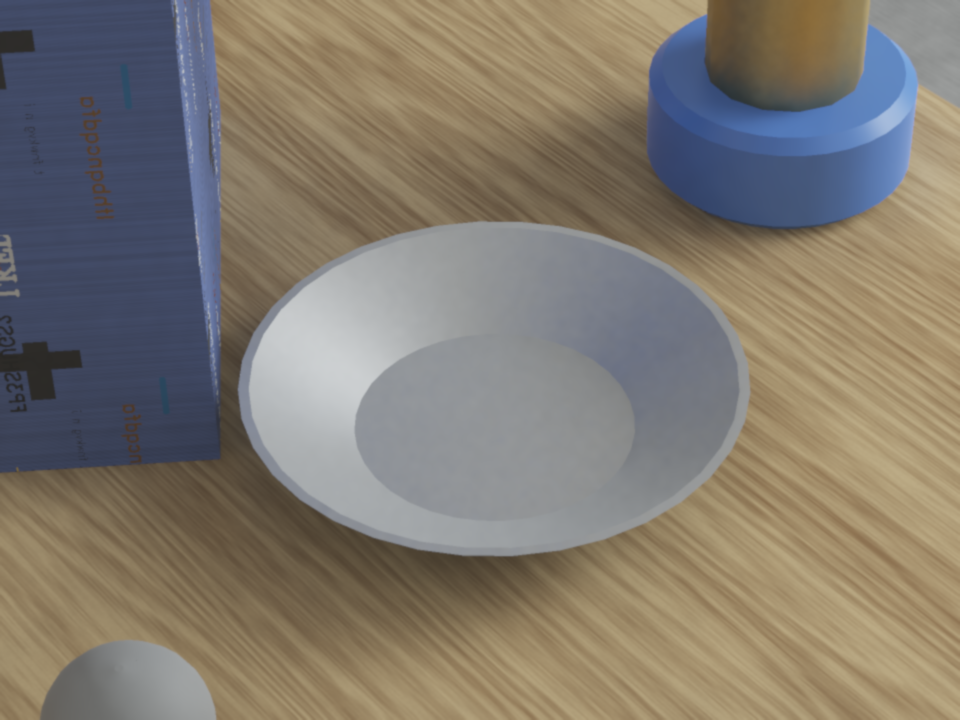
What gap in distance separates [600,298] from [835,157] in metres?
0.089

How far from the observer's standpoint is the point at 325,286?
759mm

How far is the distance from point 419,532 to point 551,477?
0.168 ft

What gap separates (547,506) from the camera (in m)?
0.709

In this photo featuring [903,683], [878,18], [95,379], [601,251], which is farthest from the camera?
[878,18]

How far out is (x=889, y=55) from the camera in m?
0.820

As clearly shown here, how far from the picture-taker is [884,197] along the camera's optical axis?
32.04 inches

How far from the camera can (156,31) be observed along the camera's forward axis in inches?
25.09

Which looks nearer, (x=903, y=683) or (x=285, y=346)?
(x=903, y=683)

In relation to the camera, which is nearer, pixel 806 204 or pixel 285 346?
pixel 285 346

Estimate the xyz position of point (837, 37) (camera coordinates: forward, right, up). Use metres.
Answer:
(0.784, 0.109, 0.098)

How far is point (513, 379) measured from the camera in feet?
2.461

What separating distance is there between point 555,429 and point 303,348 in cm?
7.7

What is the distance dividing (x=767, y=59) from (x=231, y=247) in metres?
0.176

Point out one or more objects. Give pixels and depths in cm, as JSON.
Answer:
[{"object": "plate", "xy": [494, 388], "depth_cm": 74.7}]

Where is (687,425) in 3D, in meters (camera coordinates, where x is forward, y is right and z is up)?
(0.720, 0.058, -0.018)

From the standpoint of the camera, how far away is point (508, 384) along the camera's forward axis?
0.749 metres

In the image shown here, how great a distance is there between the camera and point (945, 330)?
771 millimetres
